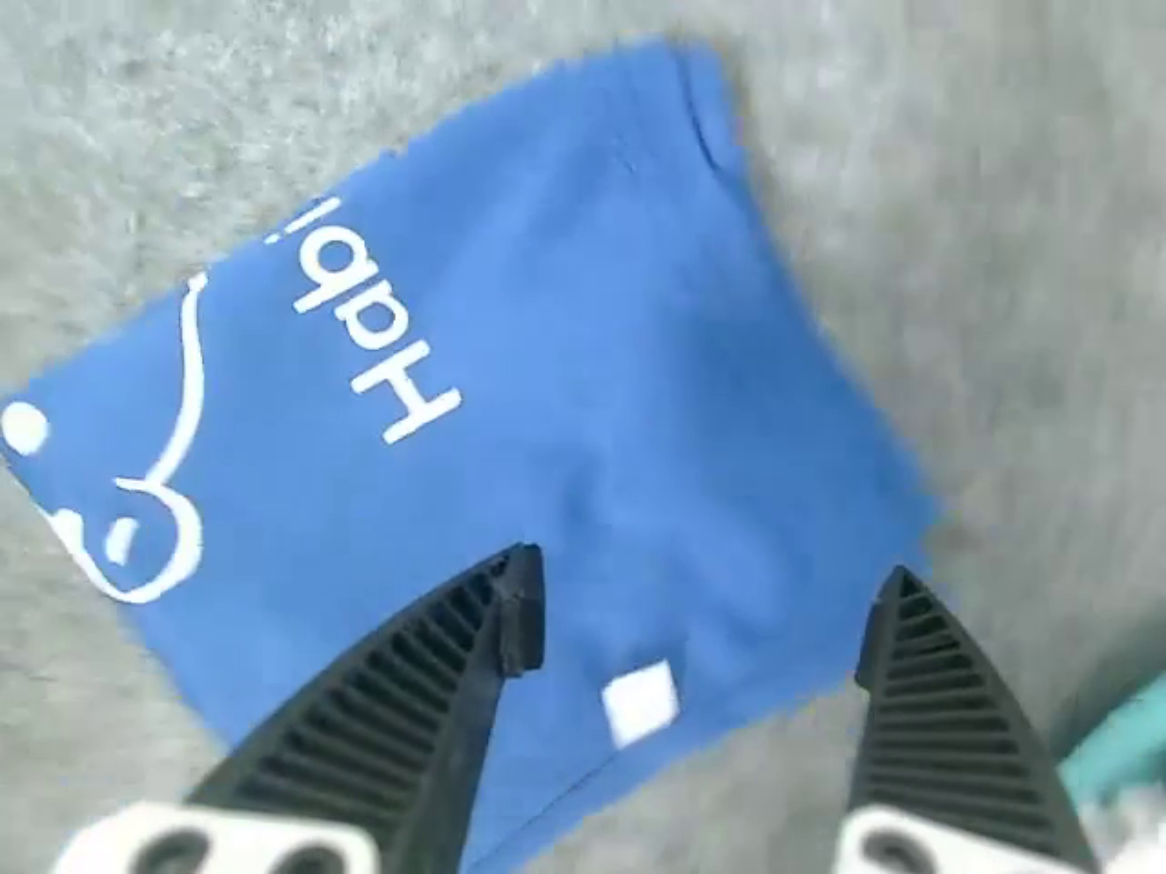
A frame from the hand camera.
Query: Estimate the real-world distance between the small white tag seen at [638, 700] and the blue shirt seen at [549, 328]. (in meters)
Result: 0.100 meters
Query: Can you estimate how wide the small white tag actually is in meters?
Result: 0.019 meters
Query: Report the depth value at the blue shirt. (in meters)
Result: 0.202 meters
